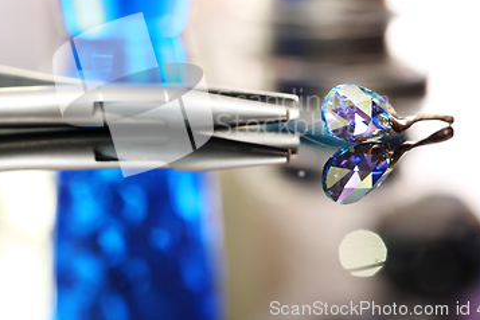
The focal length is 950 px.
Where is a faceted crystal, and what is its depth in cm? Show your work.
Position in the image: (356, 113)
Opposite edges: (322, 106), (389, 121)
Span in pixels = sqrt((389 - 322)^2 + (121 - 106)^2) = 69 px
Physical span ≈ 1.3 cm
Depth = focal length * physical span / span in pixels = 950 * 1.3 / 69 = 17.9 cm
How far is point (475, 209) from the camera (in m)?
0.167
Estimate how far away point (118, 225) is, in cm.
16.0
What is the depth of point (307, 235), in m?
0.158
